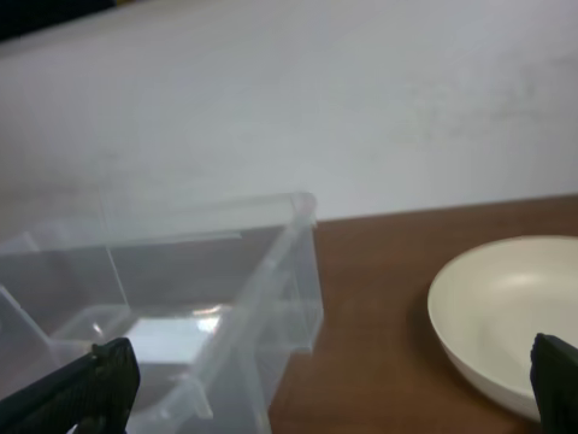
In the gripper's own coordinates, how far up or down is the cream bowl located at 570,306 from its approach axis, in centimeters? down 15.8 centimeters
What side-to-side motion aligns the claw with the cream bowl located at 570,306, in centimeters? right 22.8 centimeters
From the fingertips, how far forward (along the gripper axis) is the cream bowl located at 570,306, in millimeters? 226 millimeters
